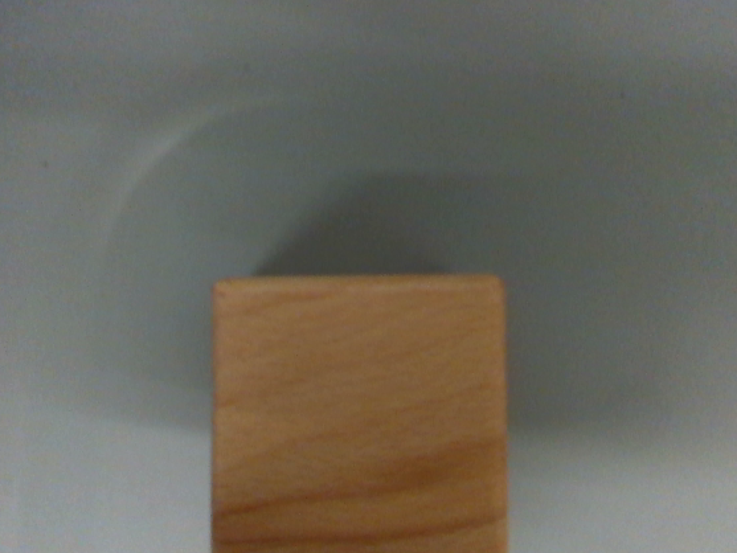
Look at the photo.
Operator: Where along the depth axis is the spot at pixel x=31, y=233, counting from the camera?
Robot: 158 millimeters.
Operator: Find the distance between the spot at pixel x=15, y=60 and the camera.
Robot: 157 millimeters.
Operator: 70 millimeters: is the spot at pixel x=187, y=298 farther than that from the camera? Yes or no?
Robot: Yes.
